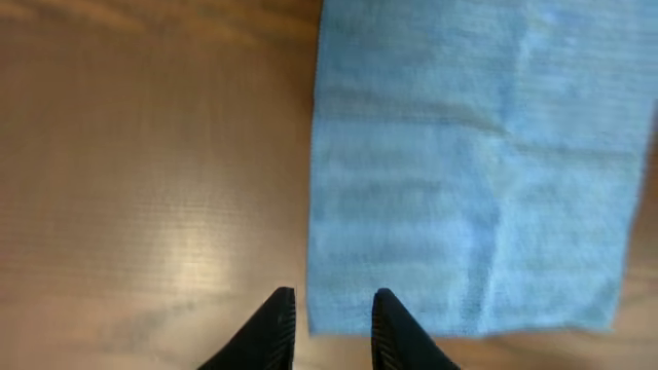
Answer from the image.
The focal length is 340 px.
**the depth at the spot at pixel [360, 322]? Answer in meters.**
0.273 meters

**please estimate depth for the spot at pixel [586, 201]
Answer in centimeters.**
29.1 centimeters

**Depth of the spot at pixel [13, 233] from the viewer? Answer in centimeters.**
21.7 centimeters

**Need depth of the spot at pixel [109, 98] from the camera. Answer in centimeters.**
21.2 centimeters

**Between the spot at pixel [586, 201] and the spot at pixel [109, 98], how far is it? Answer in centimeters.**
38.2 centimeters

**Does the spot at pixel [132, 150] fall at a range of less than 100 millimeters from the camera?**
no

